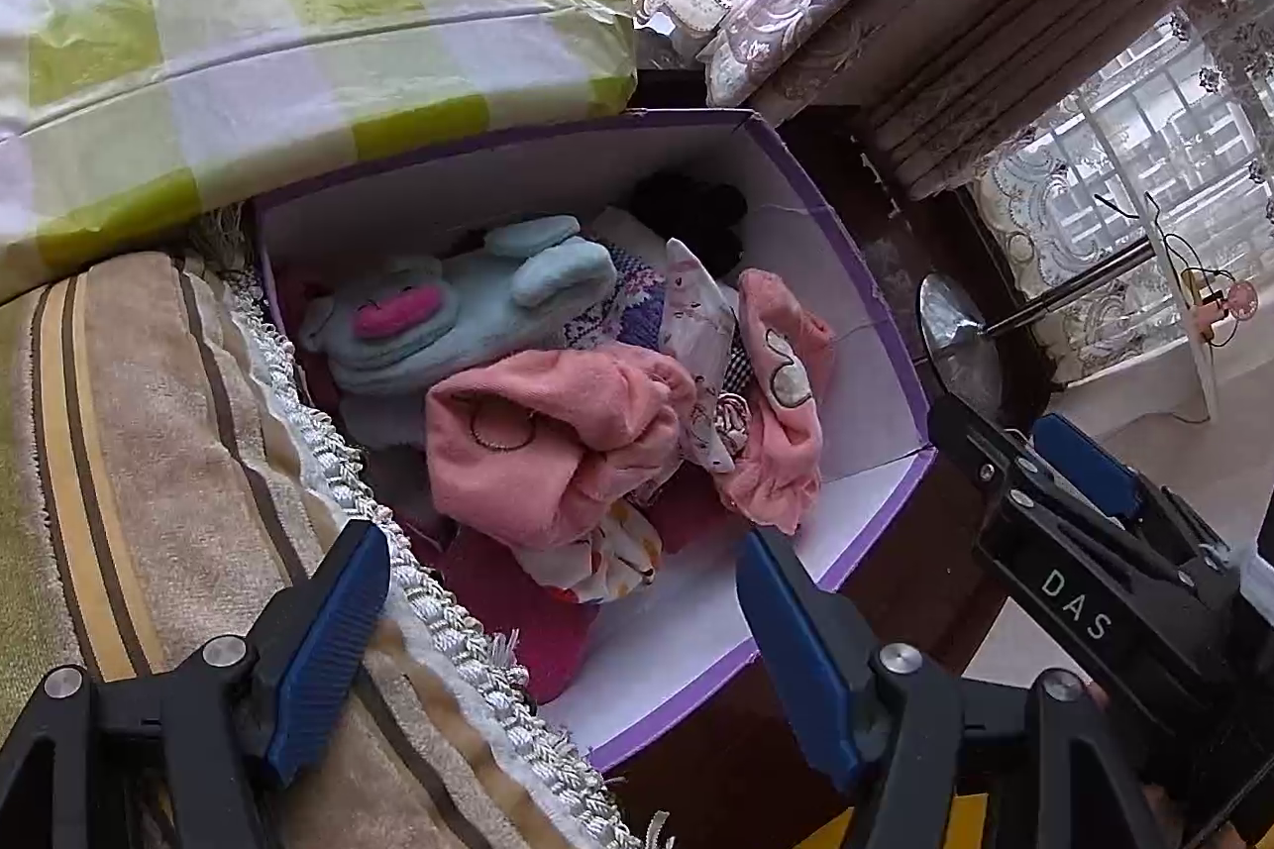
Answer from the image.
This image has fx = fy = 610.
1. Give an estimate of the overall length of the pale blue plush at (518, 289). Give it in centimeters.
About 11.7 centimeters.
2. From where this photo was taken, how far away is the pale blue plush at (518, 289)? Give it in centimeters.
About 22.9 centimeters.
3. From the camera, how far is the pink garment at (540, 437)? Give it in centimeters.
About 22.6 centimeters.
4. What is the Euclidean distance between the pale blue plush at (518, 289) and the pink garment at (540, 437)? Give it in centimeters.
About 5.6 centimeters.
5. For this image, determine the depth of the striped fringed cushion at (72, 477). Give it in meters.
About 0.095 meters.
